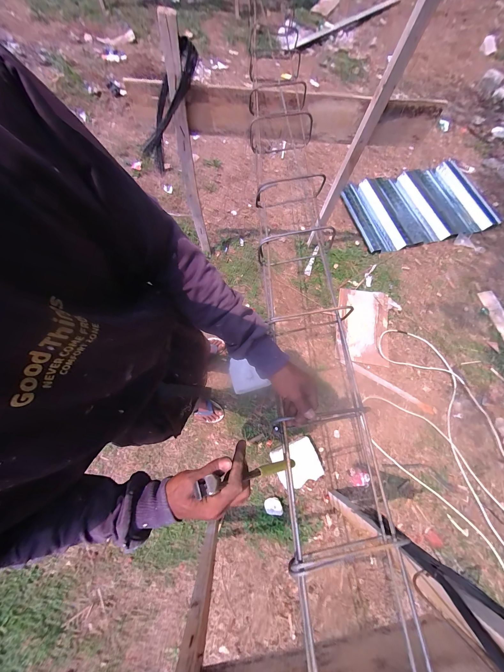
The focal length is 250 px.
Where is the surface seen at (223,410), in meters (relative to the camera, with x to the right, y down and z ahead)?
(-0.154, 0.398, 1.325)

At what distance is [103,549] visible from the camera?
1.097 m

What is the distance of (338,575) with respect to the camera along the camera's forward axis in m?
1.100

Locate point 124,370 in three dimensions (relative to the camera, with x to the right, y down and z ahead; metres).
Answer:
(-0.146, 0.040, 0.284)

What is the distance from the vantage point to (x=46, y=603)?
1013 millimetres

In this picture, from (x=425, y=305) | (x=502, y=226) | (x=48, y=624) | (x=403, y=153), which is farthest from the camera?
(x=403, y=153)

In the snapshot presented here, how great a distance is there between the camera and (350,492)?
1218 mm

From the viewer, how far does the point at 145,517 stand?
12.89 inches

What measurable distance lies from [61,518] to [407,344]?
1676 mm

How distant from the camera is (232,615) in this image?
1024mm

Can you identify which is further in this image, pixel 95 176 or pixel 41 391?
pixel 95 176

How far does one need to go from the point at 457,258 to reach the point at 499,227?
0.466m

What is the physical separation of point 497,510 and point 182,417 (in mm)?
1634

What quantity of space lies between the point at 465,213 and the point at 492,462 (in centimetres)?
171.6

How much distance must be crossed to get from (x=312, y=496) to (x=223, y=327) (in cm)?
117.9

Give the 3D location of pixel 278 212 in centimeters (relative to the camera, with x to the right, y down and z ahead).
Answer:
(19.2, -90.2, 181.6)

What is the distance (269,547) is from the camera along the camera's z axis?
3.635ft

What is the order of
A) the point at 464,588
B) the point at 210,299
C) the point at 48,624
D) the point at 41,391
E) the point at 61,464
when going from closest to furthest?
1. the point at 41,391
2. the point at 61,464
3. the point at 210,299
4. the point at 464,588
5. the point at 48,624

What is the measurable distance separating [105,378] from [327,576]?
139.9 centimetres

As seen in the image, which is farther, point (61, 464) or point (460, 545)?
point (460, 545)

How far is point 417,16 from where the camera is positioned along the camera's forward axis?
0.734 m

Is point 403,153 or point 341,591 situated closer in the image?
point 341,591

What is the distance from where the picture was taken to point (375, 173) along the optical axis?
205.0cm
